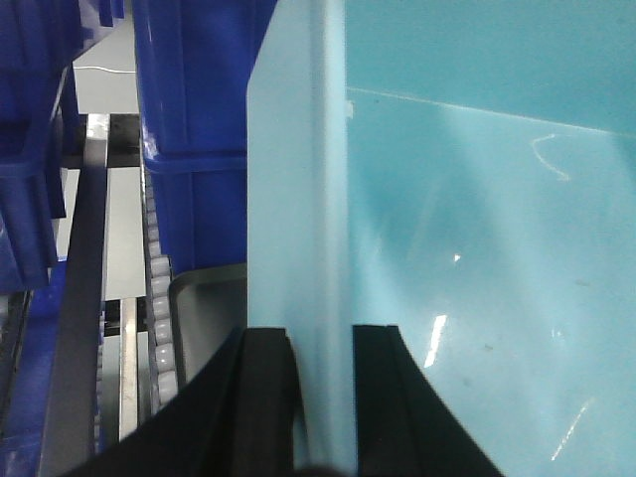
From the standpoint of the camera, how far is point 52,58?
61.3 cm

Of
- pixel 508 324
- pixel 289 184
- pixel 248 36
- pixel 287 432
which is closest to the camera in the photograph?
pixel 287 432

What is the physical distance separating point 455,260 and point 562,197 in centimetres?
6.9

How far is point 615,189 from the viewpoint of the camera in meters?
0.252

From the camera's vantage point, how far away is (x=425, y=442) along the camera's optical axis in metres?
0.074

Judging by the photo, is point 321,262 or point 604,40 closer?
point 321,262

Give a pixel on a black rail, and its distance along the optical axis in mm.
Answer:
(84,299), 534 mm

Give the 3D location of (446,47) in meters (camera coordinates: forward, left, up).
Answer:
(0.244, -0.070, 0.083)

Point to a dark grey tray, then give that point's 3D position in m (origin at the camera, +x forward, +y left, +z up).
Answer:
(204, 307), at (0.574, 0.118, -0.107)

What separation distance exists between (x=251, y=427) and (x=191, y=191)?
1.543 feet

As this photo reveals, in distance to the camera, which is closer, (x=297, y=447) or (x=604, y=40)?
(x=297, y=447)

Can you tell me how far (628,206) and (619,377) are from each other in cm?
8.5

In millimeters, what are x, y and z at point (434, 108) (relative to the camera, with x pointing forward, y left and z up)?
(247, -65, 54)

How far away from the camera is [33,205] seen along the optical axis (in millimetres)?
503

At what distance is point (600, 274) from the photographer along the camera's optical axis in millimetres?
235

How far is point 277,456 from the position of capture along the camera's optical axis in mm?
80

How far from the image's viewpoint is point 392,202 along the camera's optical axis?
0.753 ft

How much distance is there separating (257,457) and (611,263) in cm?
22.3

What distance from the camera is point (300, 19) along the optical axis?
5.50 inches
